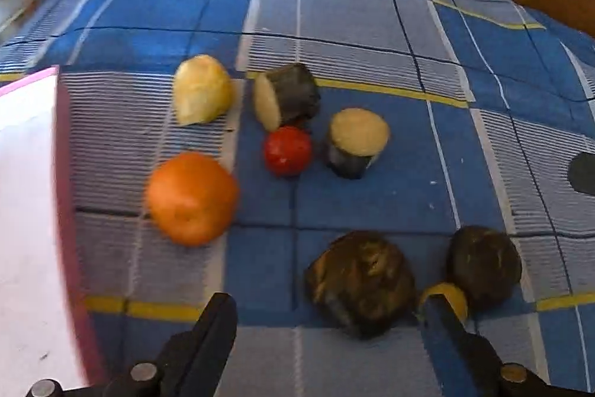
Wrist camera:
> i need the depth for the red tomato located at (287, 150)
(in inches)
Somewhere near 7.3in.
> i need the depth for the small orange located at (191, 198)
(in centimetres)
Maybe 14.3cm.
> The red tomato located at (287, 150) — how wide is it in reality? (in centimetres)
My estimate is 2.5cm.
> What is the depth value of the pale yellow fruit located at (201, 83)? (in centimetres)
I'd say 18.8cm.
